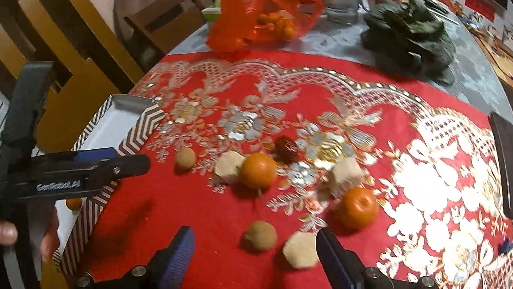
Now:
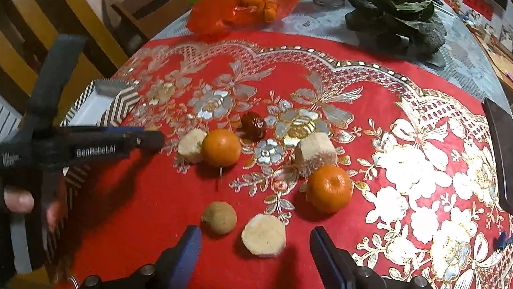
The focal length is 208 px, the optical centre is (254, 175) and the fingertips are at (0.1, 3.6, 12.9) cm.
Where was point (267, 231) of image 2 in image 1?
[306, 247]
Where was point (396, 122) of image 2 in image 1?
[412, 143]
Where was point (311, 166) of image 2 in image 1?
[342, 188]
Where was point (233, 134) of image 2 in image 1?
[269, 158]
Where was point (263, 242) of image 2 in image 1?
[302, 256]
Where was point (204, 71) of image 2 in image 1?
[229, 91]
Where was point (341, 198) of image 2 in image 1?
[369, 216]
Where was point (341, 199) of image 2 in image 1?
[368, 217]
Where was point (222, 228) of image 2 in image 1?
[263, 245]
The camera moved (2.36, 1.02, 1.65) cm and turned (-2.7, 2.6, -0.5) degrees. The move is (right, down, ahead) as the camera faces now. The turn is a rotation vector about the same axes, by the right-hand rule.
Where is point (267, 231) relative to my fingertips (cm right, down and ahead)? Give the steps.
Same point in image 1: (306, 247)
Lens distortion: too large to triangulate
Depth: about 13.7 cm
Right of the camera = (x - centre x) * depth / focal length = (267 - 254) * 13.7 / 208 = 0.9 cm
Down from the camera = (y - centre y) * depth / focal length = (231 - 175) * 13.7 / 208 = 3.7 cm
Offset = (right, down, depth) - fingertips = (0.9, 3.7, 13.7) - (0.1, 3.6, 12.9) = (0.8, 0.1, 0.8) cm
Between the fingers? maybe
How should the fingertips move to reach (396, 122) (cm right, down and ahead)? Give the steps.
Same point in image 1: (412, 143)
Lens distortion: too large to triangulate
Depth: about 16.2 cm
Right of the camera: about 13.8 cm
Down from the camera: about -5.1 cm
Offset = (right, down, depth) - fingertips = (13.8, -5.1, 16.2) - (0.1, 3.6, 12.9) = (13.7, -8.7, 3.3) cm
Between the fingers? no
